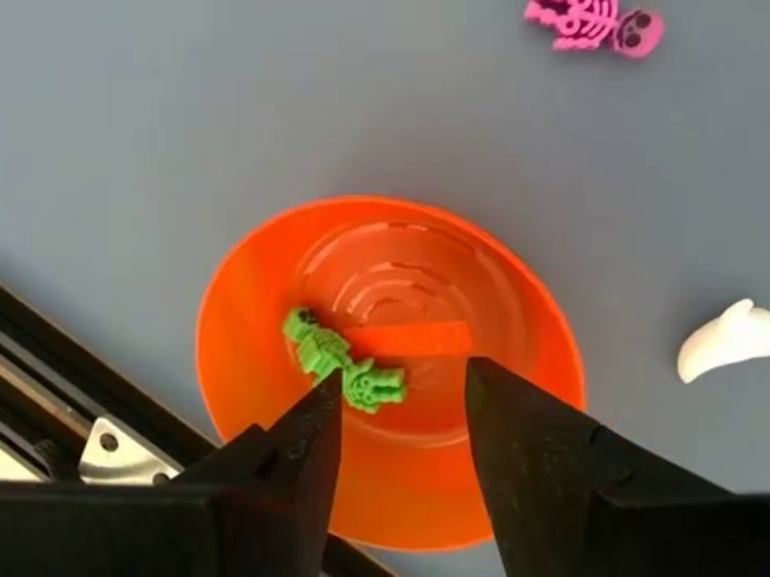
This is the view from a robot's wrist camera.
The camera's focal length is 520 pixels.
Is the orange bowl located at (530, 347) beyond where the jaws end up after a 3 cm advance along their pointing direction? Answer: Yes
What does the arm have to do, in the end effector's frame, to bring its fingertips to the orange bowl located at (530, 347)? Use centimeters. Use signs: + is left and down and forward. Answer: (-5.2, 2.1, 6.1)
